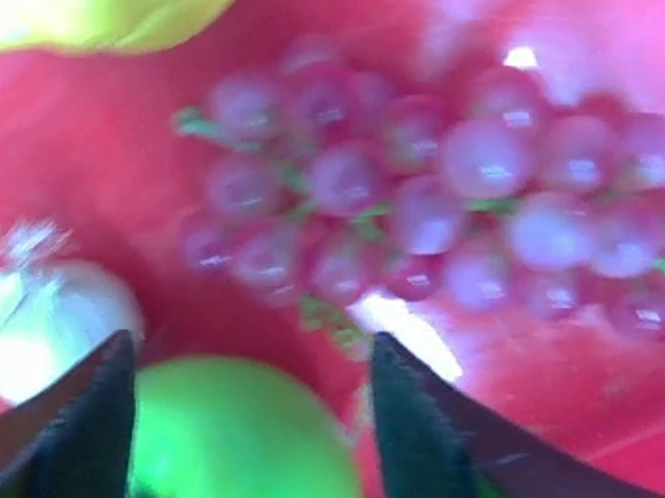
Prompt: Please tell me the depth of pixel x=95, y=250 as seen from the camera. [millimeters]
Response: The camera is 181 millimeters from pixel x=95, y=250.

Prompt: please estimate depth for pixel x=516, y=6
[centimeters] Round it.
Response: About 16 centimeters.

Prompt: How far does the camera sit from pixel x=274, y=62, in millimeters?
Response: Close to 165 millimeters.

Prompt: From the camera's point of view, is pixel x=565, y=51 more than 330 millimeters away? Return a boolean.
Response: false

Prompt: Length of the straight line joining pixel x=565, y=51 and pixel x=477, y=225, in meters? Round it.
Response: ~0.04 meters

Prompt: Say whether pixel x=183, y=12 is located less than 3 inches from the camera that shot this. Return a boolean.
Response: false

